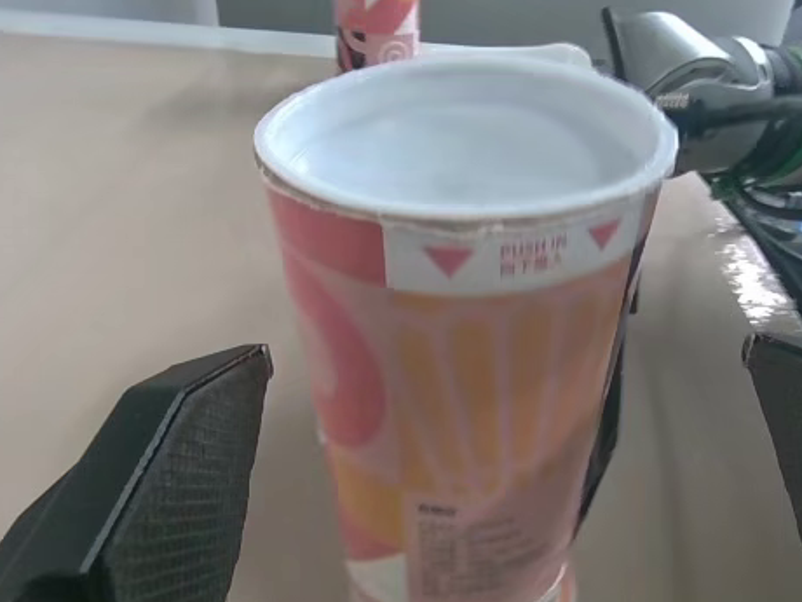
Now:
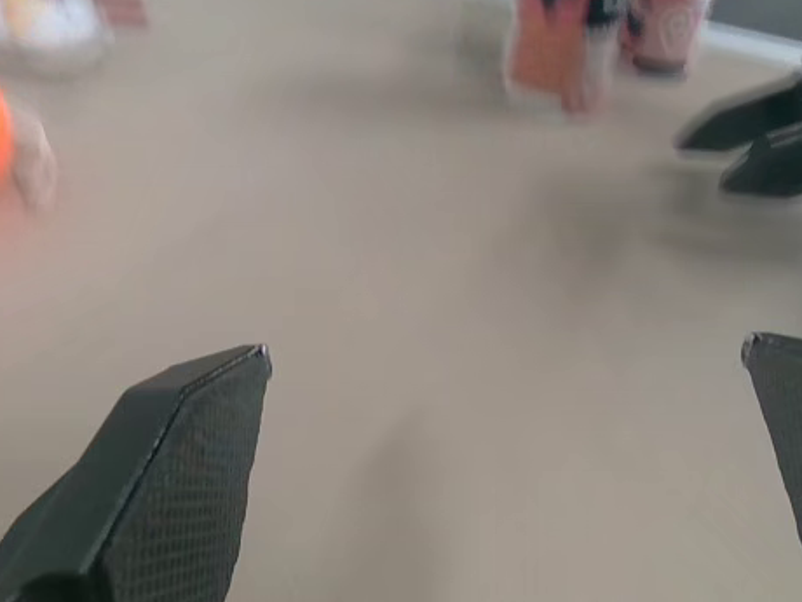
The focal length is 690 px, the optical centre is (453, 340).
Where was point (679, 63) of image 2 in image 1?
hidden
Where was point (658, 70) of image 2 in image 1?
hidden
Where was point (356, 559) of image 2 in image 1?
hidden
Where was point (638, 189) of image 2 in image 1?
hidden
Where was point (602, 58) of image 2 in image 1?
hidden
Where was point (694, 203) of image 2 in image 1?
hidden
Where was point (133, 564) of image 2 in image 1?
on the gripper
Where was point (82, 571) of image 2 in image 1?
on the gripper
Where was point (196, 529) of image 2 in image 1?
on the gripper
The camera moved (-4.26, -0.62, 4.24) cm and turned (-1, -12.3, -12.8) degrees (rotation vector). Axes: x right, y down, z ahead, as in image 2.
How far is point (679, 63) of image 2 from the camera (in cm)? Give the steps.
Match in image 1: hidden, so can't triangulate
Estimated depth ≈ 48.0 cm
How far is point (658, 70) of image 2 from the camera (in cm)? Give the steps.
Match in image 1: hidden, so can't triangulate
Estimated depth ≈ 48.2 cm
